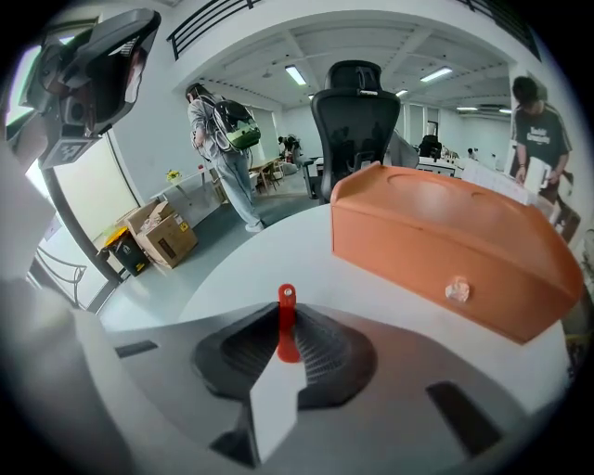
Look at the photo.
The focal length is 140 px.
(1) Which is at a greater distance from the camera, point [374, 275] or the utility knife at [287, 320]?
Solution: point [374, 275]
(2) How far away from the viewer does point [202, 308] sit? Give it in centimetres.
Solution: 13.4 centimetres
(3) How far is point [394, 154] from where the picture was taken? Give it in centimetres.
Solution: 78.0 centimetres
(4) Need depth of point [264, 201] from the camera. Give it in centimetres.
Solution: 267.0 centimetres
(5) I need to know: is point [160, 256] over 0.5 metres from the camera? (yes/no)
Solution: yes
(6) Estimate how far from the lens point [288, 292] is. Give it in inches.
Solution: 4.1 inches
